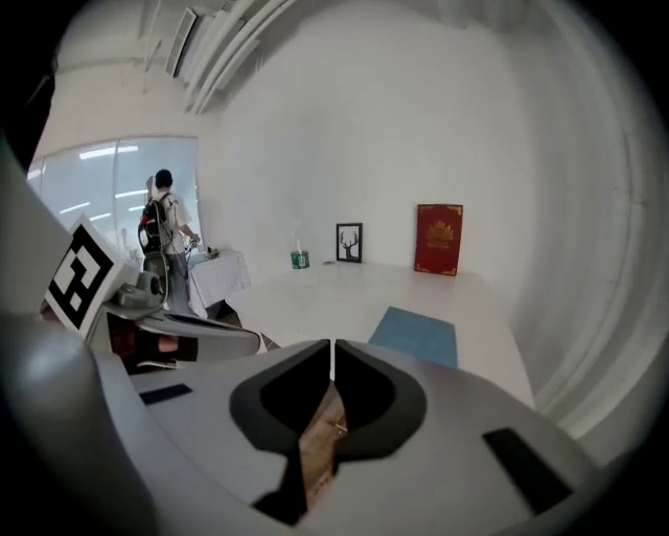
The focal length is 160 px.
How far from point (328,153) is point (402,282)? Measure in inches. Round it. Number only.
29
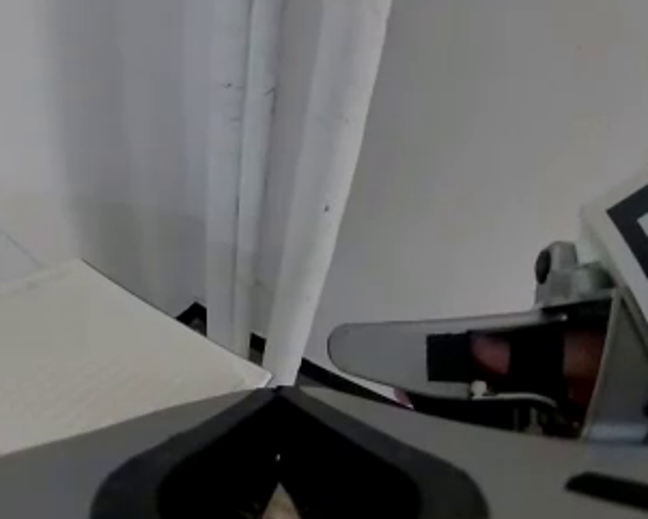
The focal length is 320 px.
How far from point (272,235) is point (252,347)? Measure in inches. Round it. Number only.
15
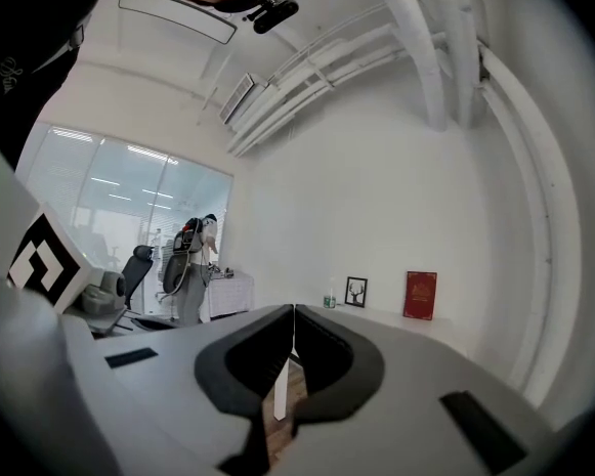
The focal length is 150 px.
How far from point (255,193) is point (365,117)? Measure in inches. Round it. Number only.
73
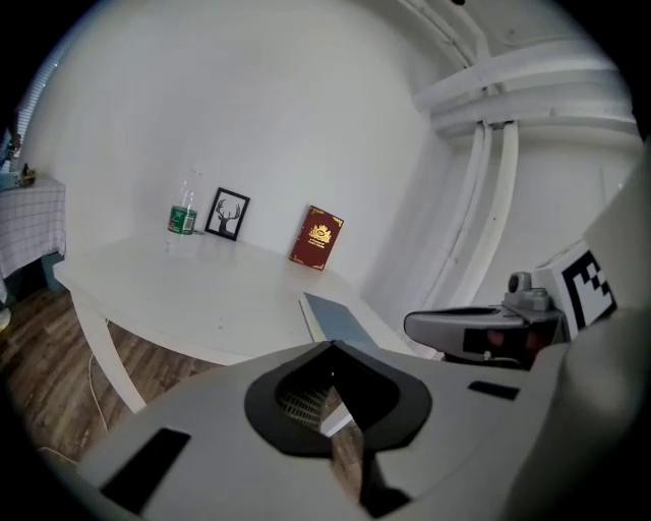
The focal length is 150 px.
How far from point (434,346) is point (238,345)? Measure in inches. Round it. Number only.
9
